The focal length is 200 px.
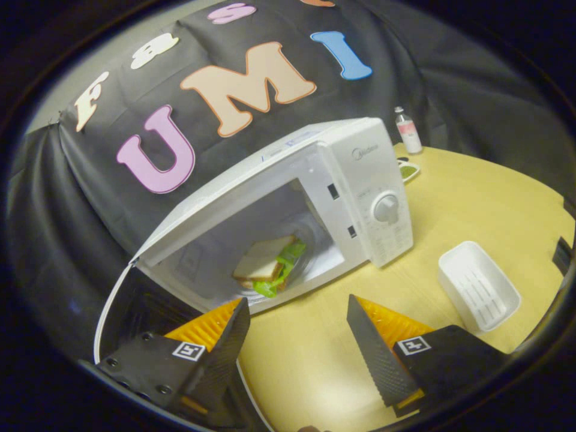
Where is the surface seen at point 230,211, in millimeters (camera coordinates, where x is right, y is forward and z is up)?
(-70, 225, 6)

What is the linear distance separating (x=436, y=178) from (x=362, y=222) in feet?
1.186

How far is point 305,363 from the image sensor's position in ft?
0.689

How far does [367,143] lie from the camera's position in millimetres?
183

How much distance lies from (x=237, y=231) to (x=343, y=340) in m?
0.403

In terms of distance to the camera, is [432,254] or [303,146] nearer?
[303,146]

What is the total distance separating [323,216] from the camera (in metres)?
0.259

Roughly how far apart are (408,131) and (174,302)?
2.559 feet

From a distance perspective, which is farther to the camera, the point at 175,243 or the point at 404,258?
the point at 404,258

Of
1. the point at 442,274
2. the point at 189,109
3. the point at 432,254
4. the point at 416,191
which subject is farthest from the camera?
the point at 189,109

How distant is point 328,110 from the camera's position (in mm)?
552

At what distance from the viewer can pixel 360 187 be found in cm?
20.4

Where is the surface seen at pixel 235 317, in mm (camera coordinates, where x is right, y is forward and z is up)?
(-34, 102, -72)

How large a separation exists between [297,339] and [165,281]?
0.253m

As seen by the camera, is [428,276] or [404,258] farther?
[404,258]

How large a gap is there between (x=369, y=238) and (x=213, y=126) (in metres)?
0.572

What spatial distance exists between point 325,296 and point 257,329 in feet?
0.509

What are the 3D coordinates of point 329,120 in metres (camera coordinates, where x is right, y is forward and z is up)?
(0.138, 0.569, 0.366)

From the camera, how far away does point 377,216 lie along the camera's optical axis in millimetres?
221

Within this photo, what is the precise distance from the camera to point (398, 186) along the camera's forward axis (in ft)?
0.694

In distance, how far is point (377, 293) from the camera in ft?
0.860

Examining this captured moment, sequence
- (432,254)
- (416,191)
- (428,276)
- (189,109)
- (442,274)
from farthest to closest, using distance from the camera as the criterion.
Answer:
(189,109)
(416,191)
(432,254)
(428,276)
(442,274)

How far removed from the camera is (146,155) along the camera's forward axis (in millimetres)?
509
